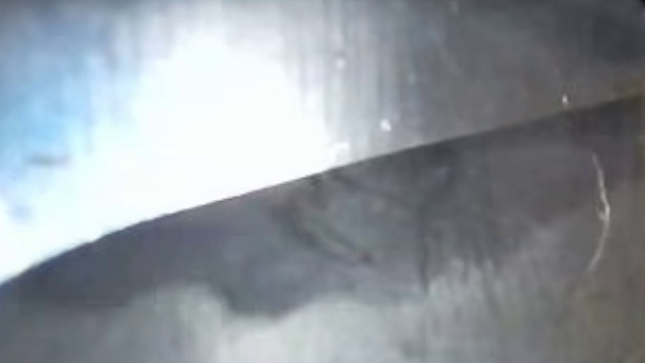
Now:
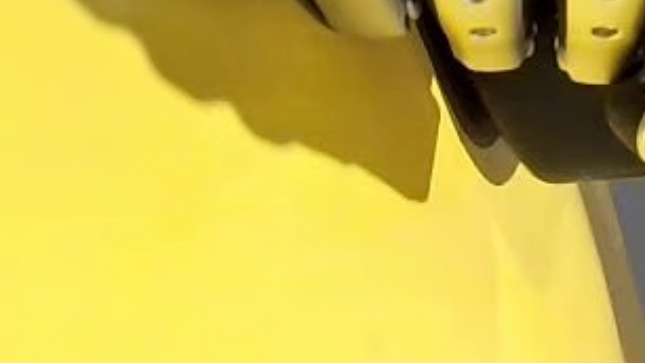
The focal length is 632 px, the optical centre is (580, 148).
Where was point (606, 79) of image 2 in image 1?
moved
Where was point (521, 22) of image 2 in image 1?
moved
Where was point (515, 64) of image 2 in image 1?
moved
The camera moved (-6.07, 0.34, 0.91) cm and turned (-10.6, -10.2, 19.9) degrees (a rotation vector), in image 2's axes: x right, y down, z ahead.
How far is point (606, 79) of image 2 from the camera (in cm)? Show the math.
Same point in image 1: it moved, so can't triangulate
Depth by eye ≈ 11.1 cm
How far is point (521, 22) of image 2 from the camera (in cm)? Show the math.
Same point in image 1: it moved, so can't triangulate
Depth by eye ≈ 10.8 cm
